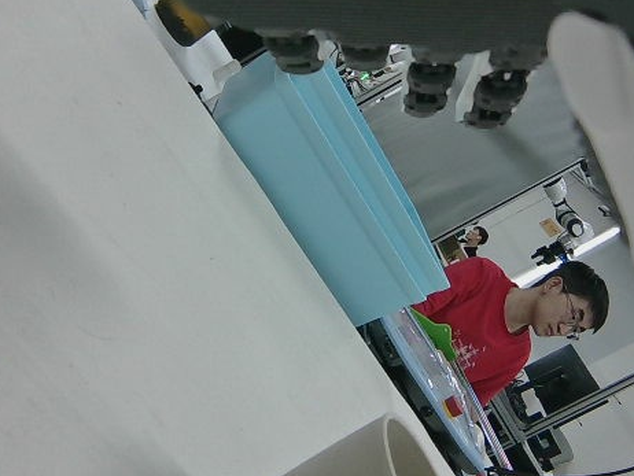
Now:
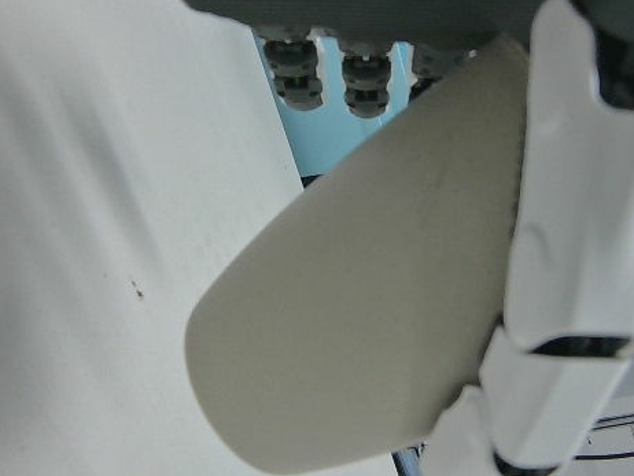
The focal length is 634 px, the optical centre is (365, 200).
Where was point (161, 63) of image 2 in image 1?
[282, 341]
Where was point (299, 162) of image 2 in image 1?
[352, 319]
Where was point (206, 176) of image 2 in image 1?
[327, 401]
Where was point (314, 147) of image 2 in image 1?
[361, 305]
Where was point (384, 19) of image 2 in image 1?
on the gripper
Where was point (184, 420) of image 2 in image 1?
out of view
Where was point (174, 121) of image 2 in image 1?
[302, 378]
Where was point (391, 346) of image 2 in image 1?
out of view
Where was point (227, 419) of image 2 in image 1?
out of view
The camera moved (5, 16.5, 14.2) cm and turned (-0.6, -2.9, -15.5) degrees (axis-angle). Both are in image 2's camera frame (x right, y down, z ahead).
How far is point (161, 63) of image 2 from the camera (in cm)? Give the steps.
In image 1: (282, 341)
Lens distortion: small
Corrected for the turn = (282, 341) rotated by (0.6, 2.9, 15.5) degrees = (281, 310)
Disparity in y = 310 - 63 = 247 px
Pixels from centre = 310 - 200 = 110 px
Depth = (focal length * move down - pixels from centre * move ahead) / disparity = (634 * 16.5 - 110 * 14.2) / 247 = (10461 - 1562) / 247 = 8899 / 247 = 36.0 cm
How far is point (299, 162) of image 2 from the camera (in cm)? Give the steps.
In image 1: (352, 319)
Lens distortion: small
Corrected for the turn = (352, 319) rotated by (0.6, 2.9, 15.5) degrees = (353, 309)
Disparity in y = 309 - 162 = 147 px
Pixels from centre = 309 - 200 = 109 px
Depth = (focal length * move down - pixels from centre * move ahead) / disparity = (634 * 16.5 - 109 * 14.2) / 147 = (10461 - 1547.8) / 147 = 8913.2 / 147 = 60.6 cm
